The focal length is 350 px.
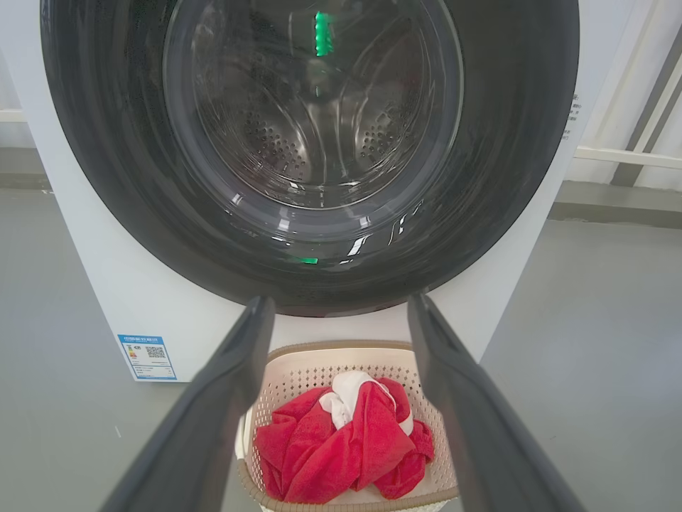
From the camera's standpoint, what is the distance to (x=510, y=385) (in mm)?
692

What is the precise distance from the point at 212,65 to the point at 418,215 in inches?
11.23

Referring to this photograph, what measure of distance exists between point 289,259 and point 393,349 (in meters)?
0.235

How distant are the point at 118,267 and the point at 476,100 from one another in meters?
0.481

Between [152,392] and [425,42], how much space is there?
65.2 cm

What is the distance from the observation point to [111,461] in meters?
0.483

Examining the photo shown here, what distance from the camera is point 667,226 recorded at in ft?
4.595

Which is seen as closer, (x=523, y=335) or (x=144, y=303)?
(x=144, y=303)

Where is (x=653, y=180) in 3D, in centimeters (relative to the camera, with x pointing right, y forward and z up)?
(131.1, 140.5, 31.6)

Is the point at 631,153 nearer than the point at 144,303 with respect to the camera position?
No

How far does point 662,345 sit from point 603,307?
0.534 ft

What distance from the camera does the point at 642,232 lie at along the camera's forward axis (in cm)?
136.9

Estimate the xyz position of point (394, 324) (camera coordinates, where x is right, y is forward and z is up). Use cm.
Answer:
(8.5, 54.0, -10.9)

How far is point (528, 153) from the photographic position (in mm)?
367

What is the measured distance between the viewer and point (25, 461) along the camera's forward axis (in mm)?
463

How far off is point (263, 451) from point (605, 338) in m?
0.890

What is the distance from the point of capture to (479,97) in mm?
358

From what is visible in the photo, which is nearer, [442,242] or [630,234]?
[442,242]

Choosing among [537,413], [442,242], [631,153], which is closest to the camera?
[442,242]

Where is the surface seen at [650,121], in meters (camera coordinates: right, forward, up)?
(1.130, 1.228, 0.494)

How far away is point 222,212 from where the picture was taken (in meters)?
0.413

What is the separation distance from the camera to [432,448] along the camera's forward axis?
1.643 feet

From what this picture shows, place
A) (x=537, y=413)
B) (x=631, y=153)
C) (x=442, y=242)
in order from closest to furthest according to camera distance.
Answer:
(x=442, y=242)
(x=537, y=413)
(x=631, y=153)
